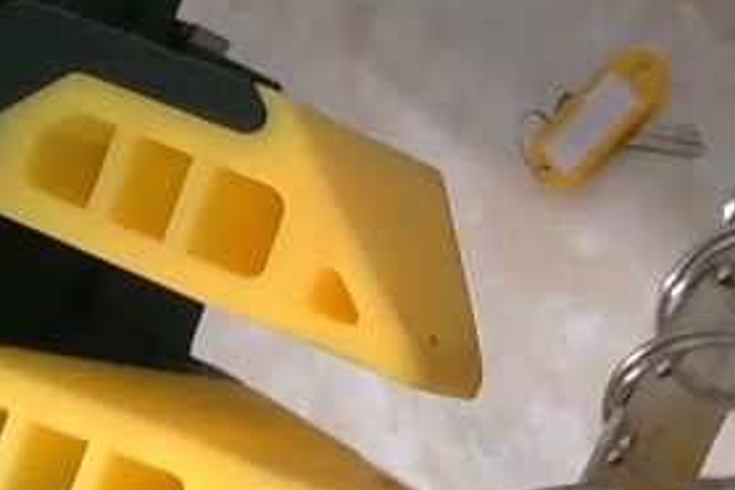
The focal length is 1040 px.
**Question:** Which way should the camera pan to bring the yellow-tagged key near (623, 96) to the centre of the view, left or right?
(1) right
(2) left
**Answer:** 1

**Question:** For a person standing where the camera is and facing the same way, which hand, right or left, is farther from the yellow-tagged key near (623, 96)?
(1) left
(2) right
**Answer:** 1

